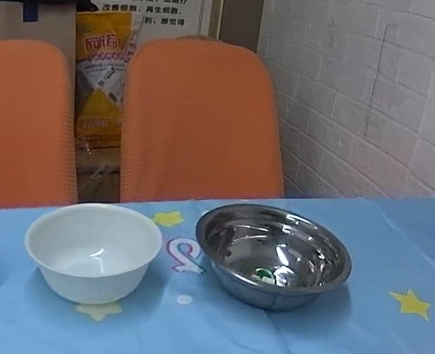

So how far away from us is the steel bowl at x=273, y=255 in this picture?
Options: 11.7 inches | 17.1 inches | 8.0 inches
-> 17.1 inches
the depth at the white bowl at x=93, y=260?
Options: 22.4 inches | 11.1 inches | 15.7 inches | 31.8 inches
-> 15.7 inches
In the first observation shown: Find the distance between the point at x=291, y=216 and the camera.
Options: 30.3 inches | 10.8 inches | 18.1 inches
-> 18.1 inches
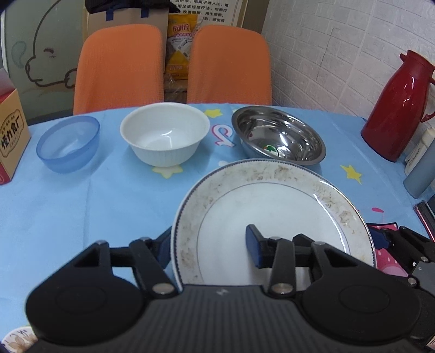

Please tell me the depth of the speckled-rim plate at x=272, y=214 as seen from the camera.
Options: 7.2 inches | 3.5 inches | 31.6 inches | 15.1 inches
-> 7.2 inches
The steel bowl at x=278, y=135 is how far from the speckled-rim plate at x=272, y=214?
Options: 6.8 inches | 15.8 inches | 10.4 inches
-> 6.8 inches
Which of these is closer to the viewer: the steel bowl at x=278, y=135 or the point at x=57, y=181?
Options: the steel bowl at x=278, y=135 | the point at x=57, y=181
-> the point at x=57, y=181
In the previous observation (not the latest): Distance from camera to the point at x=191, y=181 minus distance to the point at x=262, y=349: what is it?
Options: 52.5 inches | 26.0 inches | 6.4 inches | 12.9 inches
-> 26.0 inches
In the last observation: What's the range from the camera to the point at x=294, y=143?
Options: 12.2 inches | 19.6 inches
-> 12.2 inches
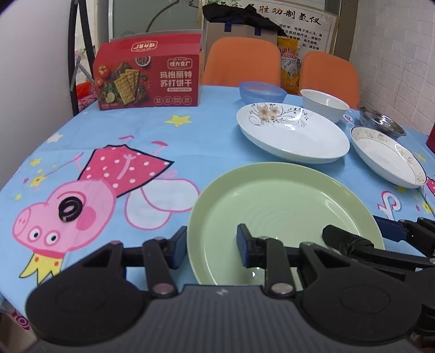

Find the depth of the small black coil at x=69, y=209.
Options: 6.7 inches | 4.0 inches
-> 6.7 inches
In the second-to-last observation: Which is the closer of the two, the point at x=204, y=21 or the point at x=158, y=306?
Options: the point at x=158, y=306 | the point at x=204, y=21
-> the point at x=158, y=306
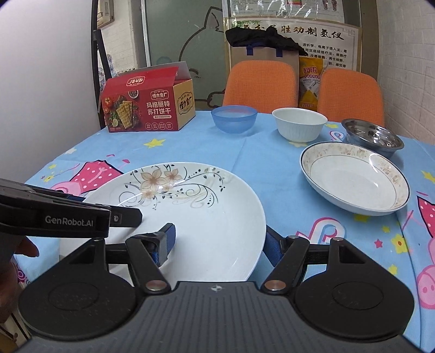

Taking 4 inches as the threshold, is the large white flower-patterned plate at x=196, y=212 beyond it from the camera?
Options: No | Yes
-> Yes
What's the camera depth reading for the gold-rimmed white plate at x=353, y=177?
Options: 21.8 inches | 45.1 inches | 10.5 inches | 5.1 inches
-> 10.5 inches
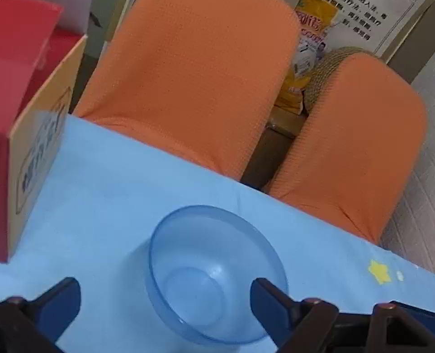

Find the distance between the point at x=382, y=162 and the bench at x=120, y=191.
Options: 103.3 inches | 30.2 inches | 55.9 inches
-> 30.2 inches
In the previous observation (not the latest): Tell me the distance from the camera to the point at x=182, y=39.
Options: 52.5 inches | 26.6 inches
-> 52.5 inches
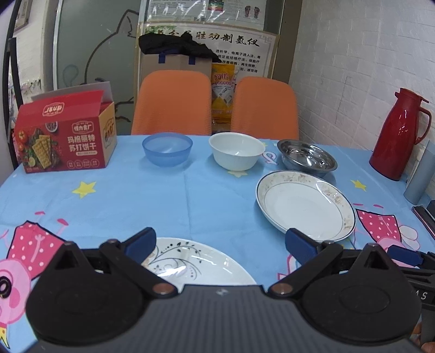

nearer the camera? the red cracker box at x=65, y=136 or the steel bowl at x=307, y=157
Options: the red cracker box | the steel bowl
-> the red cracker box
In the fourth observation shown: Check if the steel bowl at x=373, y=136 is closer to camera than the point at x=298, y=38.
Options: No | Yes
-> Yes
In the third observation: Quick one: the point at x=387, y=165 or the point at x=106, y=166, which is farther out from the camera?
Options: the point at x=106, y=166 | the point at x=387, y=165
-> the point at x=387, y=165
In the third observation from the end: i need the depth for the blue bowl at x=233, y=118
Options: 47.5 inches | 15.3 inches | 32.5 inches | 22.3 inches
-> 15.3 inches
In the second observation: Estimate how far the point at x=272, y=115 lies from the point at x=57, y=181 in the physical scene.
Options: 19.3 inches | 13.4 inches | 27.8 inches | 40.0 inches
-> 13.4 inches
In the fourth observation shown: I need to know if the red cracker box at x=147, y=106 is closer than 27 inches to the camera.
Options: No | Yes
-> Yes
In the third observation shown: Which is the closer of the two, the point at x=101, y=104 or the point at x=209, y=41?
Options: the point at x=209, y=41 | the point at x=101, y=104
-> the point at x=101, y=104
